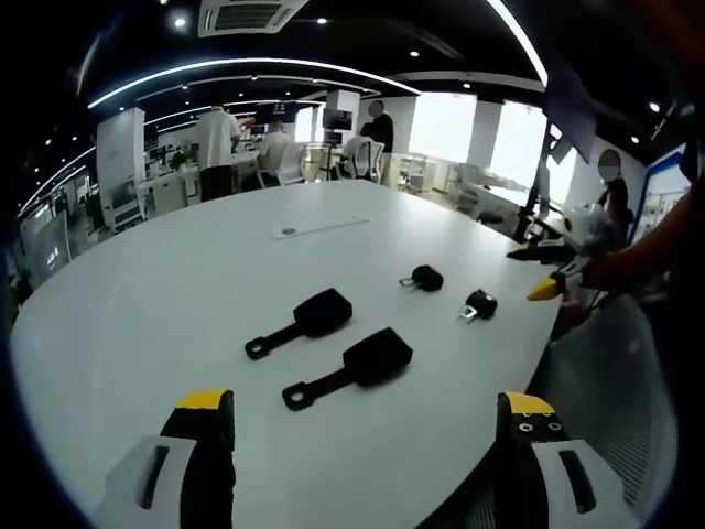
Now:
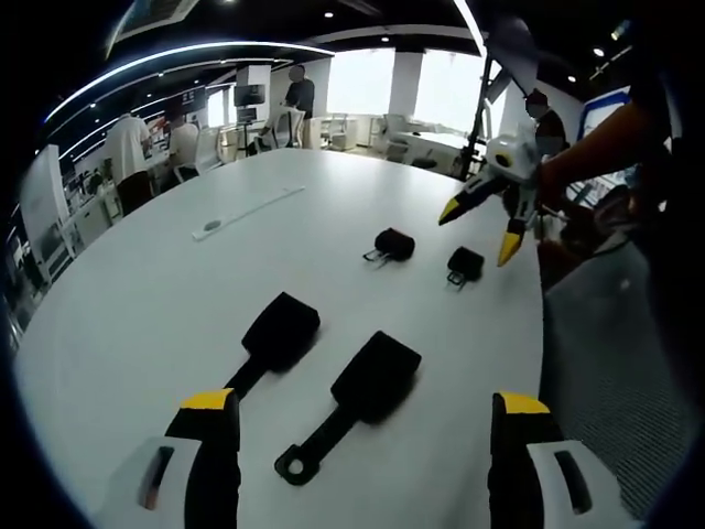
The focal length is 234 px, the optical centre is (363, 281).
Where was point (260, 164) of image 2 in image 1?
[338, 190]
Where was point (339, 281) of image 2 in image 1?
[376, 294]
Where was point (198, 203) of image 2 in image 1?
[279, 210]
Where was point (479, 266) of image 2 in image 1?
[493, 308]
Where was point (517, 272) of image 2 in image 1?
[529, 321]
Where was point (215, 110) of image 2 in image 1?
[303, 126]
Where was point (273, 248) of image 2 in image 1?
[334, 260]
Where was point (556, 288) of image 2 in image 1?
[562, 339]
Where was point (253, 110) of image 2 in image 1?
[339, 135]
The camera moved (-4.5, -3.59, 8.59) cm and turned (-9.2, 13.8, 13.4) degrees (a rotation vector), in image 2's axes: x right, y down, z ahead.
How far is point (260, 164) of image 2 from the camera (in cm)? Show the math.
In image 1: (338, 190)
Lens distortion: too large to triangulate
Depth ≈ 73.5 cm
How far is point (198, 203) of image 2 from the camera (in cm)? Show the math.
In image 1: (279, 210)
Lens distortion: too large to triangulate
Depth ≈ 48.7 cm
